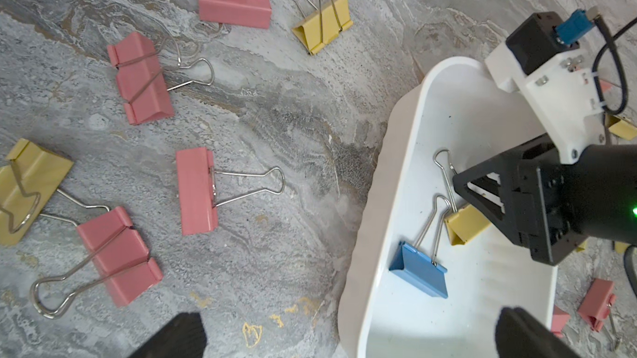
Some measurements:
Prompt: Asked to hand over the left-hand one of the two as seen in the picture, which would you give, the blue binder clip near (418, 268) or the yellow clip near (21, 185)?
Response: The yellow clip.

Prompt: Would a hand coming straight in from the left edge of the frame pass the yellow clip near (21, 185)'s horizontal position before reaching the pink clip near (594, 310)'s?
Response: Yes.

Prompt: If a laser dot intended for the blue binder clip near (418, 268) fell on the pink clip near (594, 310), would the dot be off to the left or right of where it should be?
Response: Right.

